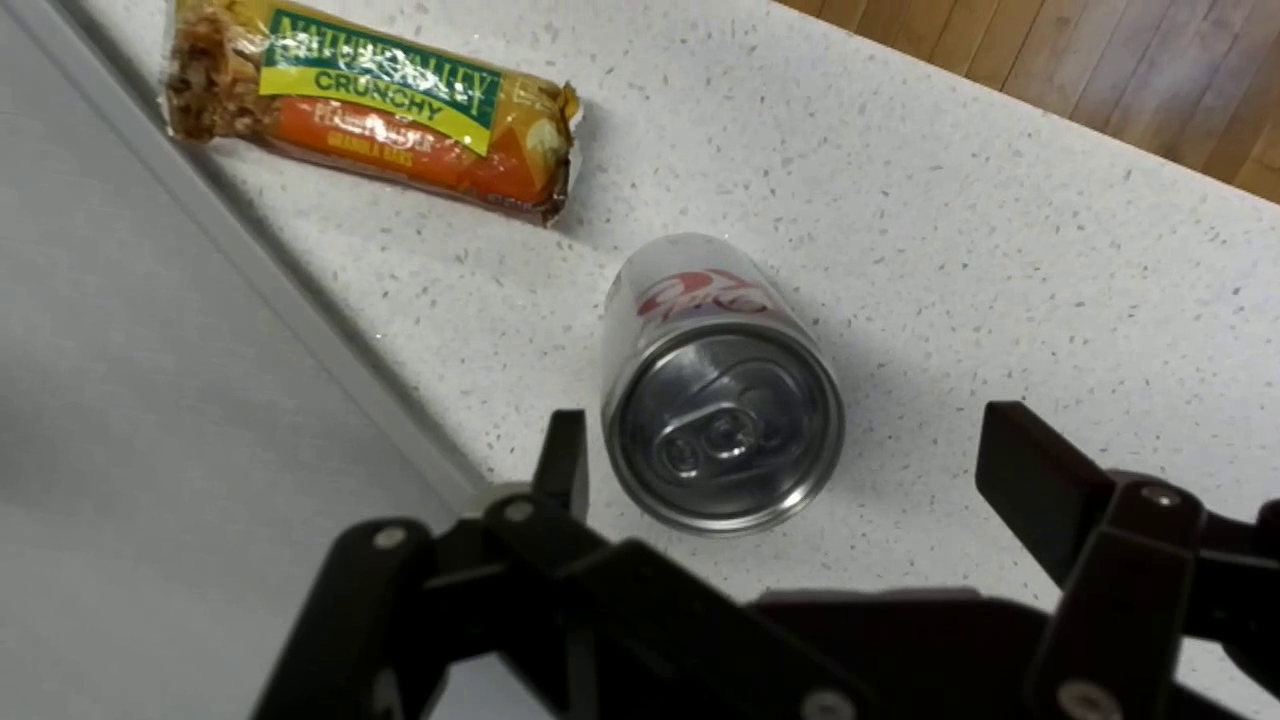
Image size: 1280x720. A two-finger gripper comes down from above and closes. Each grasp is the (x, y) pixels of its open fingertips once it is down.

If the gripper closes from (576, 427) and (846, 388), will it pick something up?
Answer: Yes

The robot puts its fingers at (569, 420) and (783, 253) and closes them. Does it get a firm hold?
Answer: Yes

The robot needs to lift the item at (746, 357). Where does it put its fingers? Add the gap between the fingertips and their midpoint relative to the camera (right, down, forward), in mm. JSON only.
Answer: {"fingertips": [[571, 432], [848, 333]], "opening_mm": 75, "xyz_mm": [16, 6, 186]}

